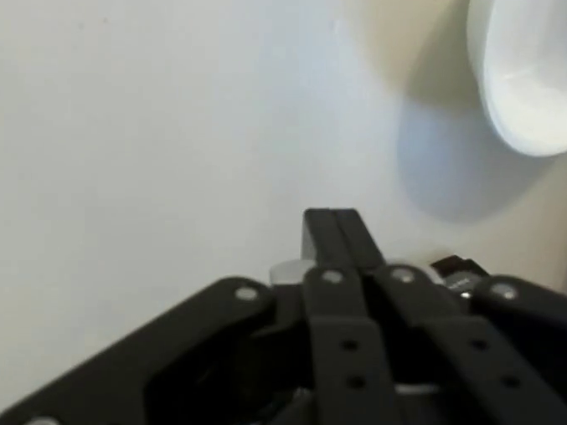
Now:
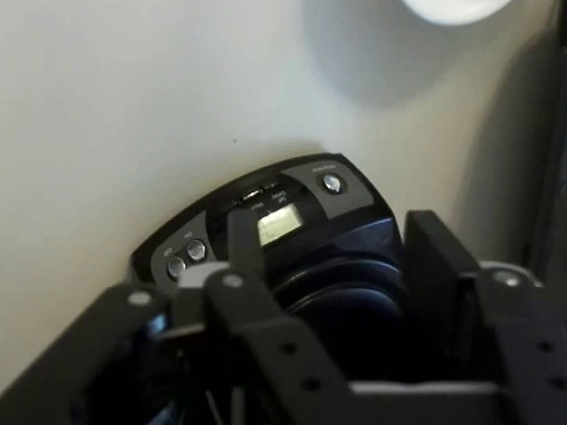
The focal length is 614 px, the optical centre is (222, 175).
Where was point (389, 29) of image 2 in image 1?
[484, 149]
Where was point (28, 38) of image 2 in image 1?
[112, 299]
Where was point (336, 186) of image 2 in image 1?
hidden
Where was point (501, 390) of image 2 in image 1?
on the gripper
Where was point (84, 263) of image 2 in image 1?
out of view
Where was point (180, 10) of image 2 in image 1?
[262, 218]
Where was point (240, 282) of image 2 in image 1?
on the gripper
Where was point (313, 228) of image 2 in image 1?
hidden
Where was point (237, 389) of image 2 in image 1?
on the gripper
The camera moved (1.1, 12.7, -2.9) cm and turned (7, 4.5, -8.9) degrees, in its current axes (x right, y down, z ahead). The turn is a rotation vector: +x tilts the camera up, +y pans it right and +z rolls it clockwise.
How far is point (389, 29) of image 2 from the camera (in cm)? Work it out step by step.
In image 1: (484, 149)
Lens distortion: small
With the camera's turn undone = (484, 149) rotated by (-7, -4.5, 8.9) degrees = (425, 260)
Disparity in y = 260 - 29 = 231 px
Pixels from centre = 260 - 175 = 85 px
Depth = (focal length · move down - pixels from centre · move ahead) / disparity = (614 · 12.7 - 85 · (-2.9)) / 231 = (7797.8 - (-246.5)) / 231 = 8044.3 / 231 = 34.8 cm
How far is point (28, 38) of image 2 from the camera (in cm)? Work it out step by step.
In image 1: (112, 299)
Lens distortion: small
With the camera's turn undone = (112, 299) rotated by (-7, -4.5, 8.9) degrees = (32, 359)
Disparity in y = 359 - 38 = 321 px
Pixels from centre = 359 - 175 = 184 px
Depth = (focal length · move down - pixels from centre · move ahead) / disparity = (614 · 12.7 - 184 · (-2.9)) / 321 = (7797.8 - (-533.6)) / 321 = 8331.4 / 321 = 26.0 cm
